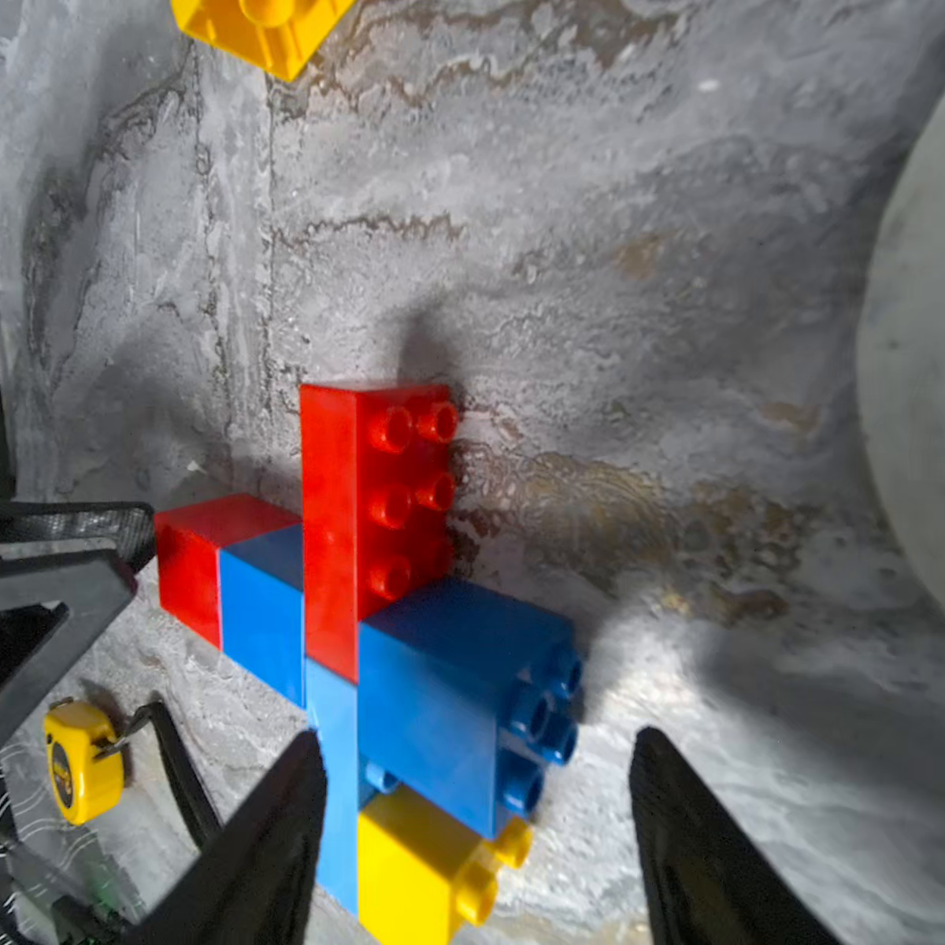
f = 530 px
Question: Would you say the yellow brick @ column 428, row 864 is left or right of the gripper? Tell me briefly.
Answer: Left for the yellow brick @ column 428, row 864.

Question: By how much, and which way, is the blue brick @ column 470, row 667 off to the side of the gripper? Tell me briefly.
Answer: About 0.3cm left, I think.

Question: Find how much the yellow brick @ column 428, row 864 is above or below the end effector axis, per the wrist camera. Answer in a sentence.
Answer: The yellow brick @ column 428, row 864 is 3.9cm down.

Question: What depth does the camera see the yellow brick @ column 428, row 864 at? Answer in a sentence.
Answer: It's about 11.8cm away.

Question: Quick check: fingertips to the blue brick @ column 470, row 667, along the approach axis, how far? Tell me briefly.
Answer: Roughly 1.4cm ahead of the tips.

